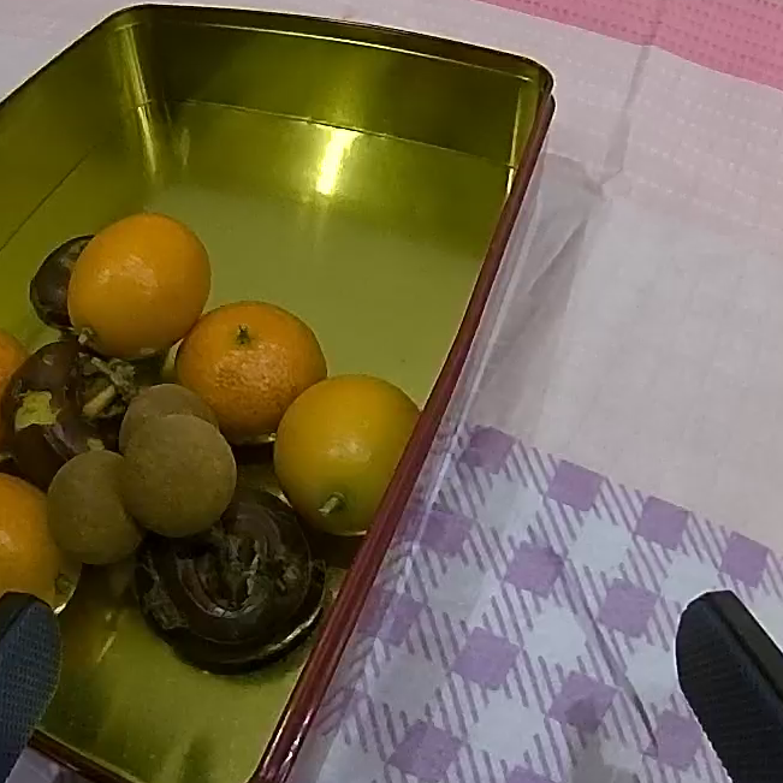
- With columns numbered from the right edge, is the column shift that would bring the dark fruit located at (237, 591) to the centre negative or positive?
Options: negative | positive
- negative
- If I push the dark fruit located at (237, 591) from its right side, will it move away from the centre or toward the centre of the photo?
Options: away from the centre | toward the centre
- away from the centre
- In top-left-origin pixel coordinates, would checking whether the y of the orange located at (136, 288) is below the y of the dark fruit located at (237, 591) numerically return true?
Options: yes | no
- yes
